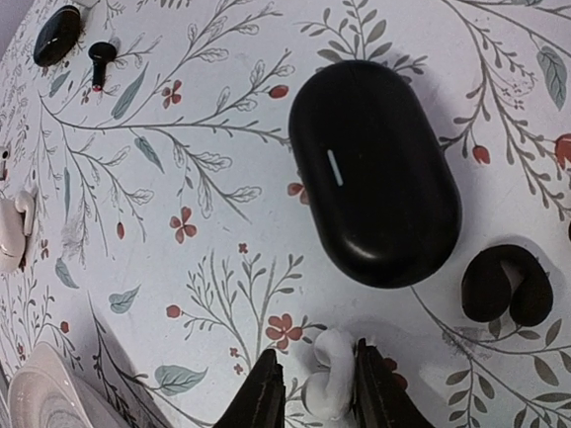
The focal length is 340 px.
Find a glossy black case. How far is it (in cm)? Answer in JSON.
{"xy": [384, 198], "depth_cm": 8.1}
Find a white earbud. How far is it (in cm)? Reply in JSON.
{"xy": [327, 390], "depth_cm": 9.0}
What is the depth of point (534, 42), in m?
0.09
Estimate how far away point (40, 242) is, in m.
0.17
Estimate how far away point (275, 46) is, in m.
0.13
